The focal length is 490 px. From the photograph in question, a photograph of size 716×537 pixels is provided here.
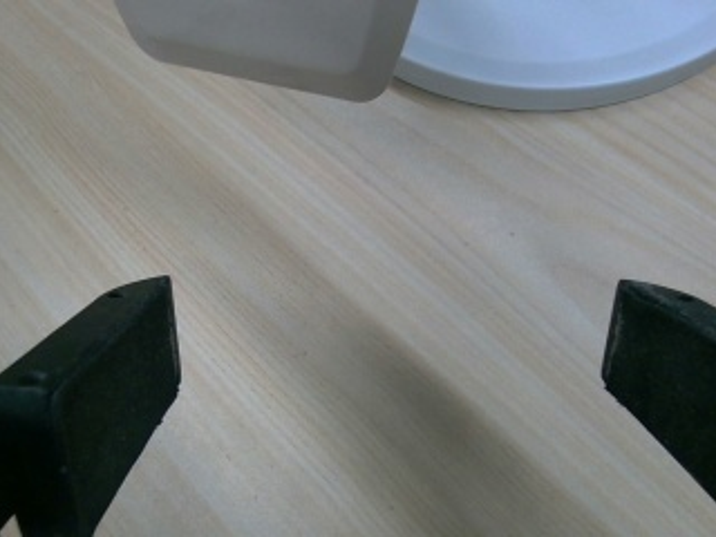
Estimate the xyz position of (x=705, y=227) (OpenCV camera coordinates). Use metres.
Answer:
(0.116, -0.014, 0.164)

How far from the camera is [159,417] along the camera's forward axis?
8.8 cm

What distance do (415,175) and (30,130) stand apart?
0.16 m

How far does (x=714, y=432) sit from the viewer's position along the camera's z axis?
2.83 inches

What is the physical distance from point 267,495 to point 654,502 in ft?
0.38

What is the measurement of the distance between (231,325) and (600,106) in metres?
0.15

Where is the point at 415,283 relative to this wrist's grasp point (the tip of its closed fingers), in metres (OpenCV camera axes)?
(0.013, -0.001, 0.054)

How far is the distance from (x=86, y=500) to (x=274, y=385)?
96 mm

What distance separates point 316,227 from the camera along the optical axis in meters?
0.17

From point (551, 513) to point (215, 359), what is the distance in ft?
0.38

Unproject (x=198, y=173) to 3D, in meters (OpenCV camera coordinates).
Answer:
(-0.062, -0.037, 0.186)

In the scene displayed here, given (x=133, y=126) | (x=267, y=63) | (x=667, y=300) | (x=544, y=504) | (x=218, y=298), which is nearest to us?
(x=667, y=300)

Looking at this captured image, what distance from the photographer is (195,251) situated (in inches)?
6.94

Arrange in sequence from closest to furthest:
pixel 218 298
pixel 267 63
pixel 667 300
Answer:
pixel 667 300, pixel 267 63, pixel 218 298

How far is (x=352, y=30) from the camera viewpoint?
9.4 cm

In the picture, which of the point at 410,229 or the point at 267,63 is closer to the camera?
the point at 267,63

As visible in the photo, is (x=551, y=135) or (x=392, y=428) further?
(x=551, y=135)

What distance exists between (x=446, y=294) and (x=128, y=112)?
0.481ft

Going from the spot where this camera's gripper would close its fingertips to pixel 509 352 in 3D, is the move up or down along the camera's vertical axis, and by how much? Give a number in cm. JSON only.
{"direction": "down", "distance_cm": 2.1}

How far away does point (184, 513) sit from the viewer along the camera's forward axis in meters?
0.15

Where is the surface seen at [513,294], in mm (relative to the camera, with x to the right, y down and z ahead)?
(52, 9, 163)

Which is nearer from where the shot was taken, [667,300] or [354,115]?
[667,300]

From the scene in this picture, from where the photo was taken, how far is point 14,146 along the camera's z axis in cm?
19.6

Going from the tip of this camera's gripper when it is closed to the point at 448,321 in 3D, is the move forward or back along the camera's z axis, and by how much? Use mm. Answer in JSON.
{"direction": "forward", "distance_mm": 49}

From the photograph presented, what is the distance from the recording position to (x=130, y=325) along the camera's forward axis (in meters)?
0.08

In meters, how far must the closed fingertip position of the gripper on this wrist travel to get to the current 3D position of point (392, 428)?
0.06

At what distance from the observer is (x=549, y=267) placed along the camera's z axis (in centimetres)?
16.4
